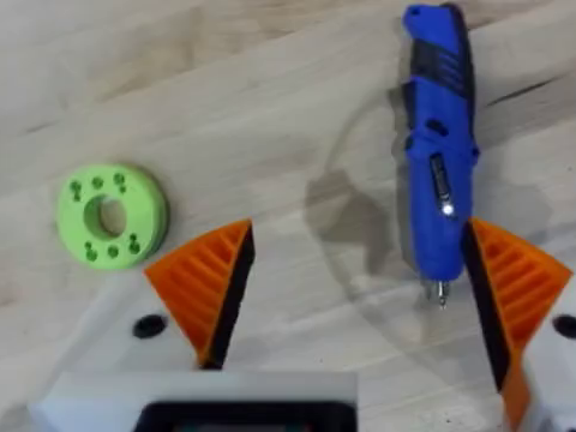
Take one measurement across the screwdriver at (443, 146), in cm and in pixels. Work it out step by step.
Real size ≈ 5.1 cm
Opposite edges: (405, 148), (476, 145)
Size in the image = √((476 - 405)² + (148 - 145)²) = 71 px
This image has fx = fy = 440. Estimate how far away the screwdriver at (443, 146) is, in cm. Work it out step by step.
Distance from the camera = focal length · real size / size in the image = 440 · 5.1 / 71 = 31.6 cm
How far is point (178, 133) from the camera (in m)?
0.371
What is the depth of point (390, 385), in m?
0.379
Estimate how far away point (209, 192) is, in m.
0.374
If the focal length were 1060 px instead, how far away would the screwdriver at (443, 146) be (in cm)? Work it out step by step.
Distance from the camera = focal length · real size / size in the image = 1060 · 5.1 / 71 = 76.1 cm
